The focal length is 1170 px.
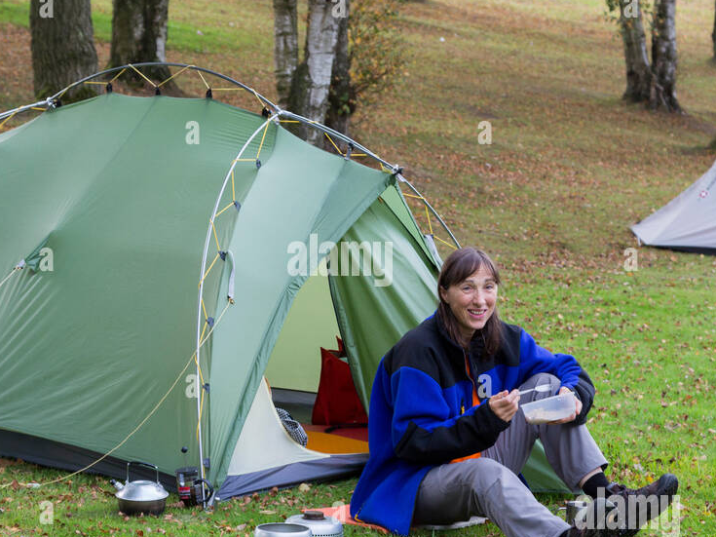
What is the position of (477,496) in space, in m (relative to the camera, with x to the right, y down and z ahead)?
(0.56, 1.06, 5.43)

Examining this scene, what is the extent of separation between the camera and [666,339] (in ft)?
34.7

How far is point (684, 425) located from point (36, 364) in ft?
14.0

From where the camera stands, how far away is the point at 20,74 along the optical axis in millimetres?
18168

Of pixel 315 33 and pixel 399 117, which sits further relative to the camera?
pixel 399 117

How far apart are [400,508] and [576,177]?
543 inches

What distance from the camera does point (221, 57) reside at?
22636 millimetres

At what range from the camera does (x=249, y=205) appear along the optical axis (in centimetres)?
714

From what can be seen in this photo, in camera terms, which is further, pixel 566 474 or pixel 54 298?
pixel 54 298

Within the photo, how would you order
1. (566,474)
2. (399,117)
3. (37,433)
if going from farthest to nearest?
(399,117), (37,433), (566,474)

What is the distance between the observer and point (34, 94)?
14.3 m

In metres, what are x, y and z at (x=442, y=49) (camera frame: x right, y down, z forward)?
(2.00, -5.17, 27.82)

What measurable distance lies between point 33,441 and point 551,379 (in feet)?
10.5

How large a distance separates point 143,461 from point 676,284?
828 centimetres

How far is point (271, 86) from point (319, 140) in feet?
21.9

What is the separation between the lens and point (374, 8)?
56.4ft

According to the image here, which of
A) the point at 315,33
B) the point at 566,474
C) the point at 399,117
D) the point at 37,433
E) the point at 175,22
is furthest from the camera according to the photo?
the point at 175,22

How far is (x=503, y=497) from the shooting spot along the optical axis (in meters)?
5.33

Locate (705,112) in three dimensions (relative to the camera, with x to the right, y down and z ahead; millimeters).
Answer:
(7579, -3392, 25727)

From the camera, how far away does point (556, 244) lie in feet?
48.6

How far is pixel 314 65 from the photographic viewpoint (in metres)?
13.3

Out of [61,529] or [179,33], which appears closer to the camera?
[61,529]

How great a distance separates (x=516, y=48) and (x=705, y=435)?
23.4 m
